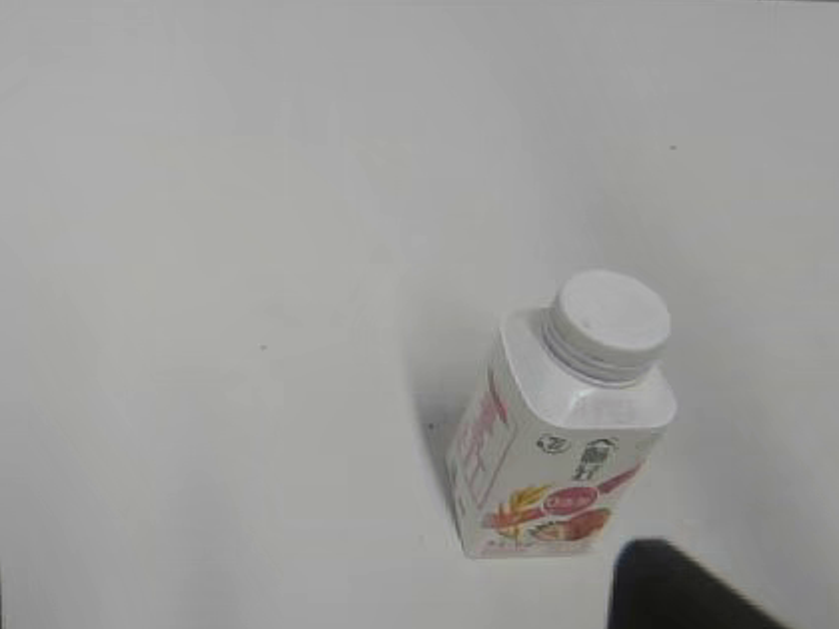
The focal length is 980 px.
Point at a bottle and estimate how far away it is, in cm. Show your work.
Pixel: (570, 410)
Endpoints: (479, 386), (643, 456)
Apparent size = √((643 - 479)² + (456 - 386)²) = 178 px
True size ≈ 6.3 cm
Depth = focal length × true size / apparent size = 980 × 6.3 / 178 = 34.7 cm
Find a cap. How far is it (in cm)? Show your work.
Pixel: (606, 320)
Endpoints: (557, 298), (658, 355)
Apparent size = √((658 - 557)² + (355 - 298)²) = 116 px
True size ≈ 3.8 cm
Depth = focal length × true size / apparent size = 980 × 3.8 / 116 = 32.1 cm
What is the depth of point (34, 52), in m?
0.62
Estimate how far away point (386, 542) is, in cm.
40.9
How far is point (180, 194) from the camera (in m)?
0.55
